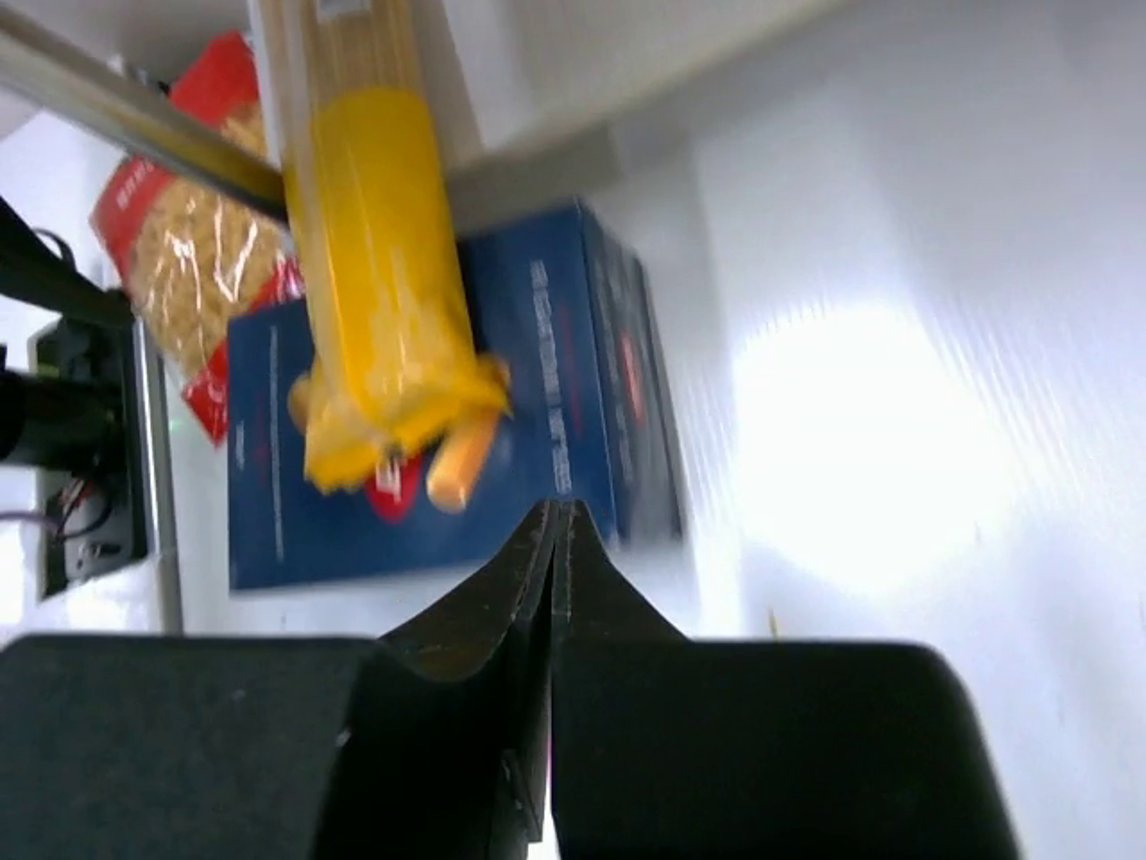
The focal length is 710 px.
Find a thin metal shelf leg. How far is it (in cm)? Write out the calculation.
Location: (108, 108)
Endpoints: (124, 150), (155, 93)
Span in the image = sqrt((155 - 124)^2 + (150 - 93)^2) = 65 px
Real span ≈ 2.5 cm
Distance = focal length * real span / span in the image = 710 * 2.5 / 65 = 27.3 cm
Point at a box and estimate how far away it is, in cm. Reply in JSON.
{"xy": [538, 430], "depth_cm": 26.9}
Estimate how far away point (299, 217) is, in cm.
28.3
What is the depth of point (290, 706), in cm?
3.2
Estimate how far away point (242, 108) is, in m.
0.42
